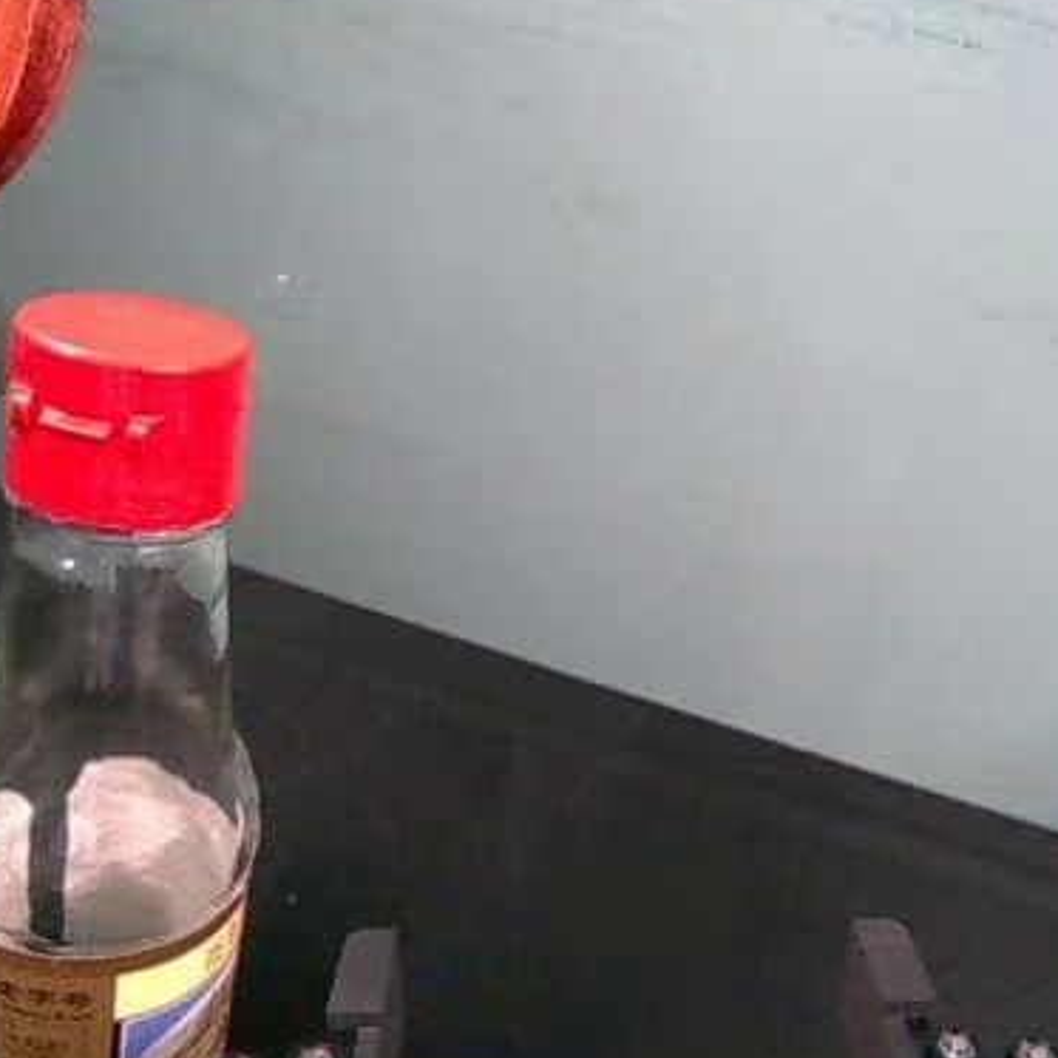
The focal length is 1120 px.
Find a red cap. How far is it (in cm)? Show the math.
Position in the image: (126, 378)
Endpoints: (11, 408), (246, 414)
Size in pixels = sqrt((246 - 11)**2 + (414 - 408)**2) = 235 px
True size ~ 2.8 cm
Depth = focal length * true size / size in pixels = 1120 * 2.8 / 235 = 13.3 cm
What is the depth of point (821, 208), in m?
0.63
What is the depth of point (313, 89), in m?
0.67
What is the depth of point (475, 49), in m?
0.64
